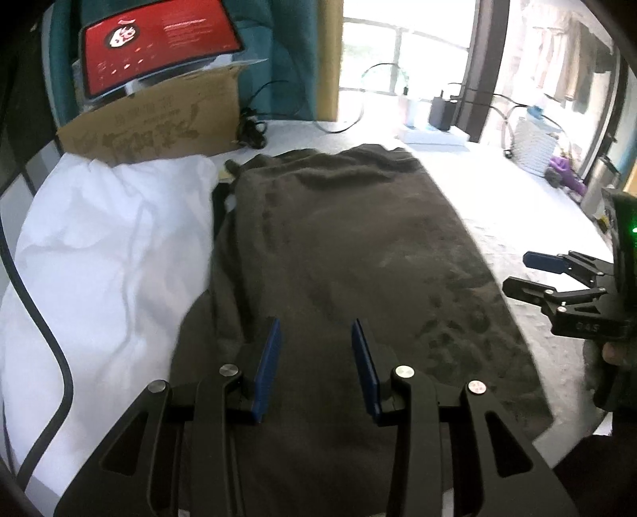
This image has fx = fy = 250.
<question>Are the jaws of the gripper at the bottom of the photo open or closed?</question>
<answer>The jaws are open, with a gap between them.</answer>
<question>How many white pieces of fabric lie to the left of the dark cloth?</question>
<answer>There is one white piece of fabric.</answer>
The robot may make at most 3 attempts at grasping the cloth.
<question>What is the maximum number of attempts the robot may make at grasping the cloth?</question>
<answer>The robot may make at most 3 attempts.</answer>
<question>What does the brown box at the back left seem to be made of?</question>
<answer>Cardboard</answer>
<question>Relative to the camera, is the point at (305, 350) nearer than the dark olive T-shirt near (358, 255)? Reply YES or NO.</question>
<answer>YES</answer>
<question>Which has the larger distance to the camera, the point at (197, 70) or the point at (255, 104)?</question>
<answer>the point at (255, 104)</answer>
